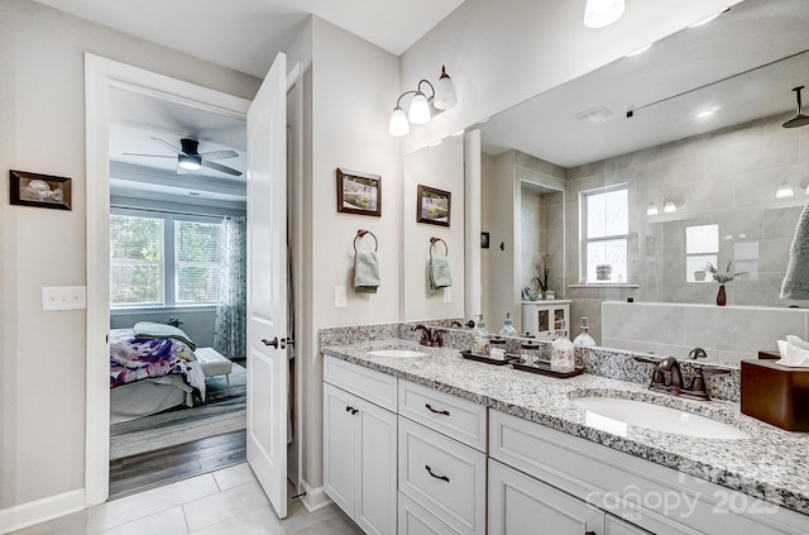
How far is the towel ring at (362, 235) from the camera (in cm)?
227.1
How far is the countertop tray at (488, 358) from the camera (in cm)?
169.7
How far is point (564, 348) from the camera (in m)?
1.444
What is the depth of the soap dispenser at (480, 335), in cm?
180.0
